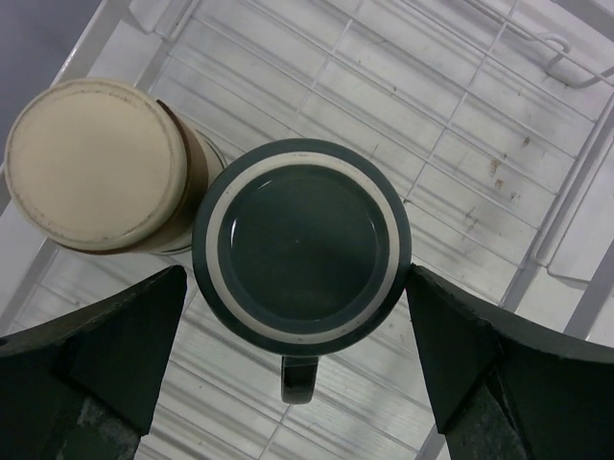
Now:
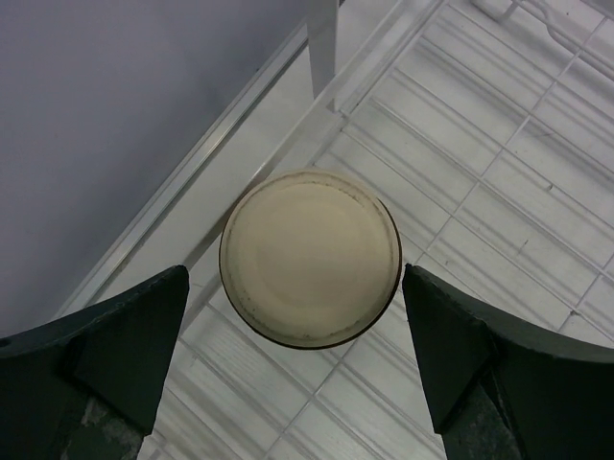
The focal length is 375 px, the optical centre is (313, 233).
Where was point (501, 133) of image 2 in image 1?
[343, 43]
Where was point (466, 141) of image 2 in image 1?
[311, 54]
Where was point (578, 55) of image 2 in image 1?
out of view
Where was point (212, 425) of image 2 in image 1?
hidden
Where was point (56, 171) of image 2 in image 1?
out of view
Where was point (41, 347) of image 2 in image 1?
on the gripper
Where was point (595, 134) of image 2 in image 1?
[429, 36]
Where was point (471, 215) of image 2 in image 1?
[323, 126]
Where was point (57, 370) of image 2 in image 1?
on the gripper
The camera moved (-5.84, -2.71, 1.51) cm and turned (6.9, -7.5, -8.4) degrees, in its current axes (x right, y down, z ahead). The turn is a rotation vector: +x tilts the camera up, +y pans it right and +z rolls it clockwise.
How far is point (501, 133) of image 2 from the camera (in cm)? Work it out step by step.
Match in image 1: (343, 43)
Lens distortion: small
Corrected for the turn = (343, 43) rotated by (-6.9, 7.5, 8.4) degrees = (414, 103)
Disparity in x = 414 - 501 = -87 px
Pixels from centre = 414 - 313 = 101 px
Depth = (focal length * move right - pixels from centre * move ahead) / disparity = (375 * (-5.84) - 101 * 1.51) / (-87) = (-2190 - 152.51) / (-87) = -2342.51 / (-87) = 26.9 cm
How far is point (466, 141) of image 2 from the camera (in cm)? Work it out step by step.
Match in image 1: (311, 54)
Lens distortion: small
Corrected for the turn = (311, 54) rotated by (-6.9, 7.5, 8.4) degrees = (381, 110)
Disparity in x = 381 - 466 = -85 px
Pixels from centre = 381 - 313 = 68 px
Depth = (focal length * move right - pixels from centre * move ahead) / disparity = (375 * (-5.84) - 68 * 1.51) / (-85) = (-2190 - 102.68) / (-85) = -2292.68 / (-85) = 27.0 cm
